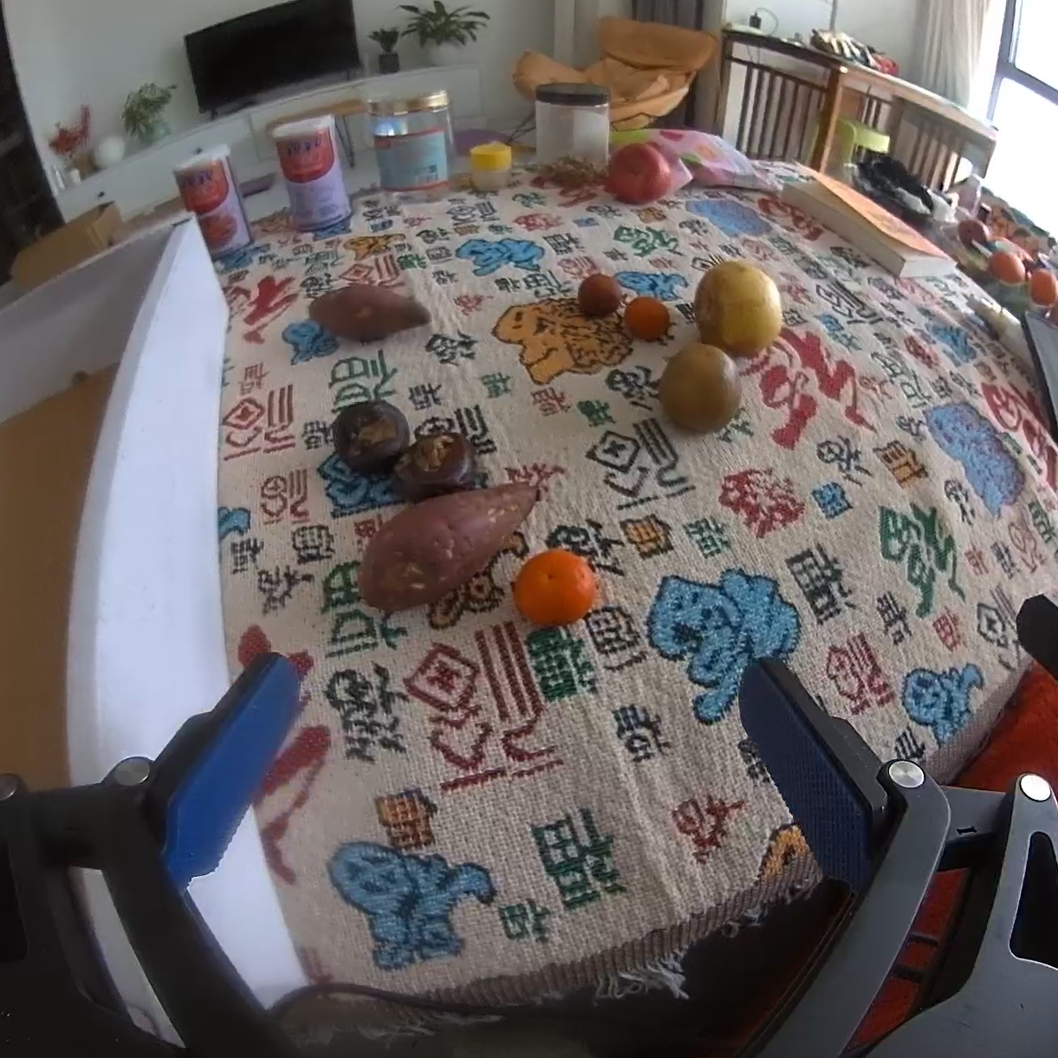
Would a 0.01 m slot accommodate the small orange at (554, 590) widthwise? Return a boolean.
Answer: false
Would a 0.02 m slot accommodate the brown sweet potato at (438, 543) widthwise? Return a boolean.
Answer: false
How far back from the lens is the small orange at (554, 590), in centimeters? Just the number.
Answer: 21.5
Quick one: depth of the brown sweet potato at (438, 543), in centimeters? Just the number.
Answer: 21.4
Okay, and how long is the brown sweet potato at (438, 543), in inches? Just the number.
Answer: 3.6
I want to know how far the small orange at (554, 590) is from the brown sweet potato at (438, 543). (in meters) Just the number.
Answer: 0.051
